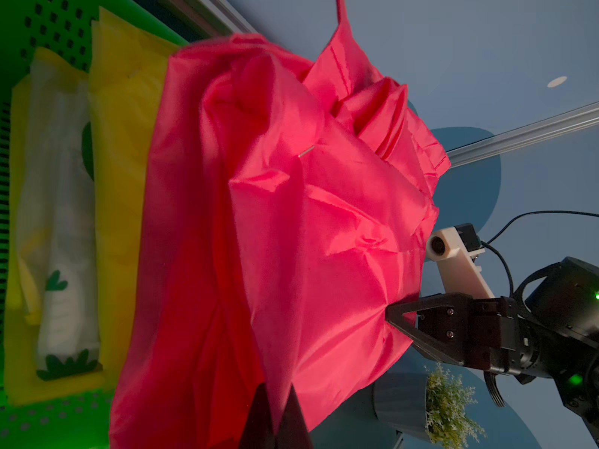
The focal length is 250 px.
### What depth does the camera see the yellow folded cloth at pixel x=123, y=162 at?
Approx. 16.7 centimeters.

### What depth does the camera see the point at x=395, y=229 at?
Approx. 18.6 centimeters.

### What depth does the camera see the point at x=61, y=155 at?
Approx. 15.6 centimeters.

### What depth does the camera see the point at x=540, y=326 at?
Approx. 24.2 centimeters.

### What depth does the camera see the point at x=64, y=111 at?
Approx. 16.2 centimeters.

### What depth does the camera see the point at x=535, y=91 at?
Approx. 52.4 centimeters.

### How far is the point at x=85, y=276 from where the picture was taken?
Approx. 15.3 centimeters.

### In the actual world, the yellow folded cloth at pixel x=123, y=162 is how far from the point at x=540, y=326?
Approx. 37.1 centimeters.

